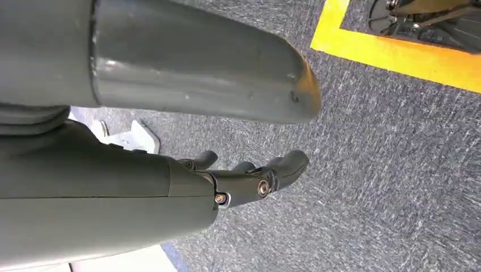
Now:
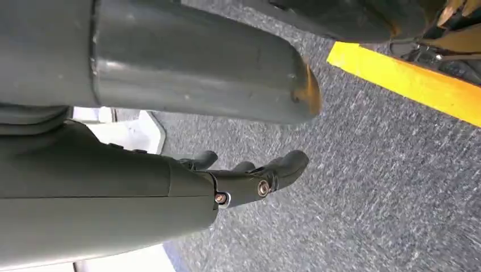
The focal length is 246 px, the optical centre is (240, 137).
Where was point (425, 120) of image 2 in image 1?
[411, 90]
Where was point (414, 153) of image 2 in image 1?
[405, 124]
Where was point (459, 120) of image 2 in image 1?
[443, 86]
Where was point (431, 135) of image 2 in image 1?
[419, 103]
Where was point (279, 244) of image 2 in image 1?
[285, 235]
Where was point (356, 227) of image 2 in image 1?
[358, 206]
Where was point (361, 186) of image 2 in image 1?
[358, 164]
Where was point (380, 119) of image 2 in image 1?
[368, 95]
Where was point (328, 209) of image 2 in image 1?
[328, 192]
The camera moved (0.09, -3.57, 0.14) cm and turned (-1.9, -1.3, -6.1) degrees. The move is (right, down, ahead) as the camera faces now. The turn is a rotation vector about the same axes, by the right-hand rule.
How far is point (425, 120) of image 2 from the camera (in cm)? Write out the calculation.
Match in image 1: (411, 90)
Lens distortion: small
Without the rotation = (411, 90) rotated by (1.9, 1.3, 6.1) degrees = (425, 100)
Disparity in y = 100 - 120 = -20 px
Pixels from centre = 100 - 137 = -37 px
Depth = (focal length × move down - pixels from centre × move ahead) / disparity = (246 × (-3.57) - (-37) × 0.14) / (-20) = (-878.22 - (-5.18)) / (-20) = -873.04 / (-20) = 43.7 cm
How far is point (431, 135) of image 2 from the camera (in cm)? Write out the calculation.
Match in image 1: (419, 103)
Lens distortion: small
Without the rotation = (419, 103) rotated by (1.9, 1.3, 6.1) degrees = (432, 114)
Disparity in y = 114 - 135 = -21 px
Pixels from centre = 114 - 137 = -23 px
Depth = (focal length × move down - pixels from centre × move ahead) / disparity = (246 × (-3.57) - (-23) × 0.14) / (-21) = (-878.22 - (-3.22)) / (-21) = -875 / (-21) = 41.7 cm
